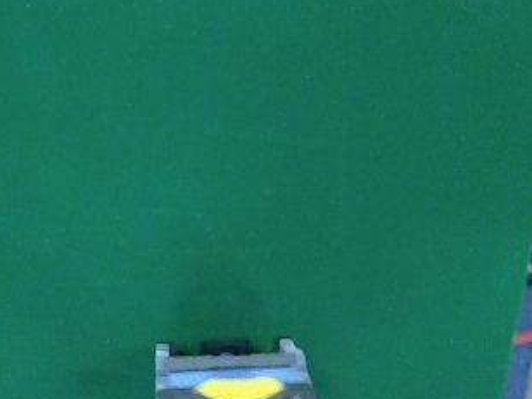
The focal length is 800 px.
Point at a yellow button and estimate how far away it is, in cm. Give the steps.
Position in the image: (232, 392)
Edge pixels: (197, 393), (282, 389)
Size in the image = √((282 − 197)² + (393 − 389)²) = 85 px
Actual size ≈ 1.5 cm
Distance = focal length × actual size ÷ size in the image = 800 × 1.5 ÷ 85 = 14.1 cm
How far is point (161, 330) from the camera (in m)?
0.170
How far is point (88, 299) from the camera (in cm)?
16.8
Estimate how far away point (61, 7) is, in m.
0.156
